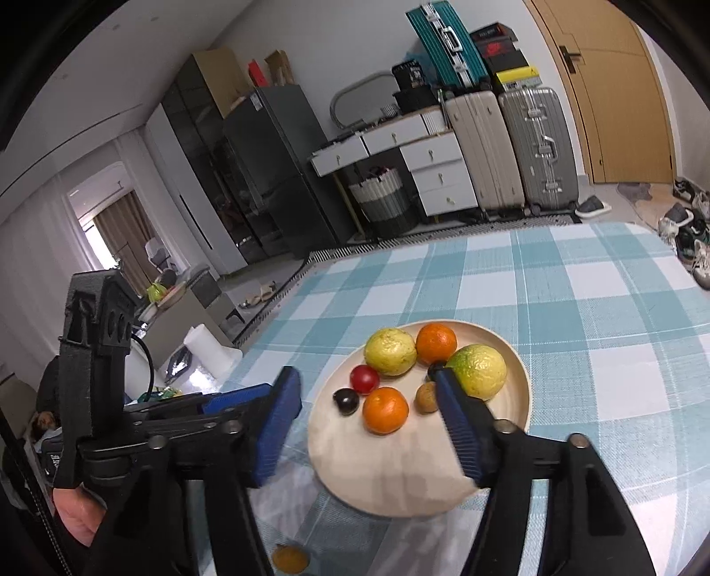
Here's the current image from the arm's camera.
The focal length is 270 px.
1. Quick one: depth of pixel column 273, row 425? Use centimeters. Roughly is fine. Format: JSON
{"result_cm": 8}
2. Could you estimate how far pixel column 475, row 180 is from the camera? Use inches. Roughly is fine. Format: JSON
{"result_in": 55}
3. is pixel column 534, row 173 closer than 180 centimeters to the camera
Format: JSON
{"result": true}
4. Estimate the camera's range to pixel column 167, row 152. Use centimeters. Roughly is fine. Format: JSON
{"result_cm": 210}
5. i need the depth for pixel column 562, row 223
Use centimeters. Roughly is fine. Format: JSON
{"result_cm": 114}
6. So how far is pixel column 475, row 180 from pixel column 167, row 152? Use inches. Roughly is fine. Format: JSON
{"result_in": 126}
